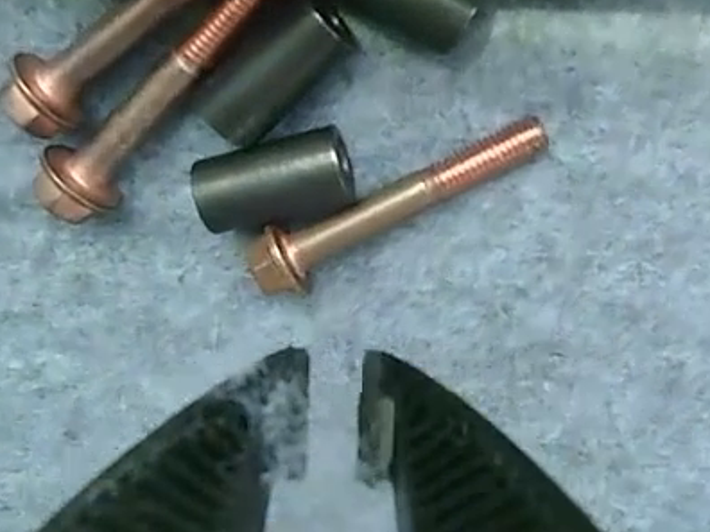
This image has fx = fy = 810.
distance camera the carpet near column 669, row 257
It's about 19.9 centimeters away.
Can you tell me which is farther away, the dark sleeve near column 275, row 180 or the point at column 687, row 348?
The point at column 687, row 348 is more distant.
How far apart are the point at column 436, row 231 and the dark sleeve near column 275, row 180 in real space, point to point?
~4.4 centimeters
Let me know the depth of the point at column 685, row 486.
23.0 centimeters from the camera.
